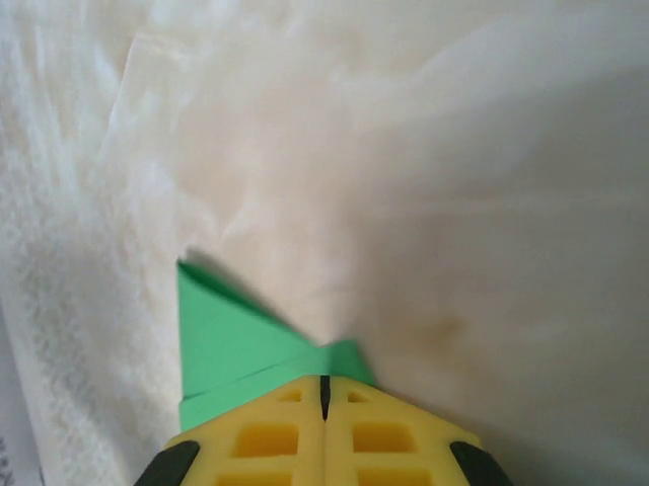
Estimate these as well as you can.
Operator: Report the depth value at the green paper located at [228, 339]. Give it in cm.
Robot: around 12.5cm
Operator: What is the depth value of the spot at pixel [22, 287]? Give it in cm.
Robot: around 40.7cm
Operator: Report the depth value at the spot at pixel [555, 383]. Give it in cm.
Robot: around 6.0cm
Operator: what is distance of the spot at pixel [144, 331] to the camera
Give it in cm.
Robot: around 18.0cm
